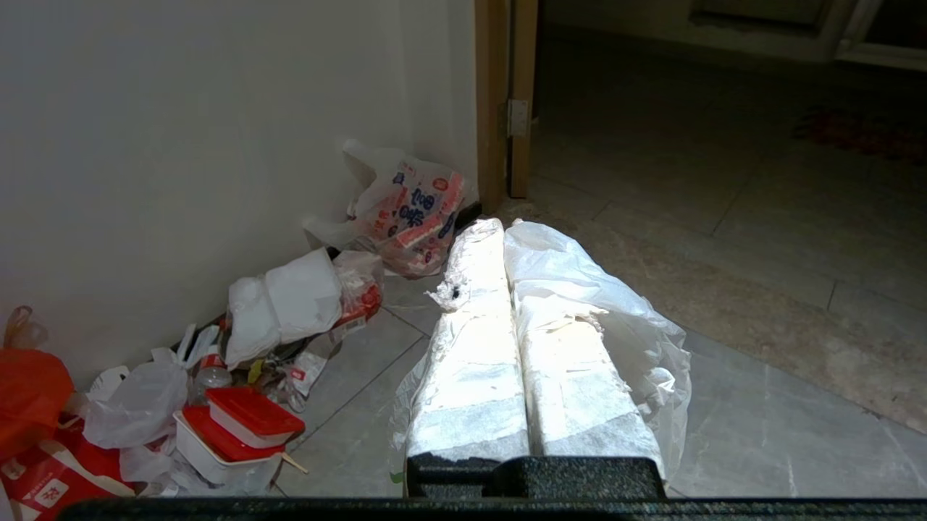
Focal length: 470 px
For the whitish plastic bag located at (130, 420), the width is 18.0 cm.
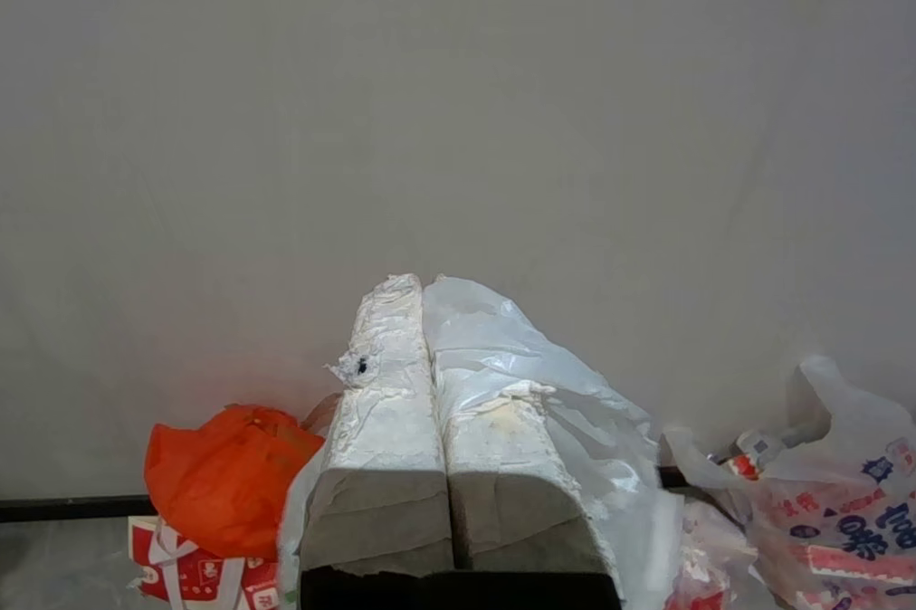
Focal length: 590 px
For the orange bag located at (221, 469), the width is 18.4 cm.
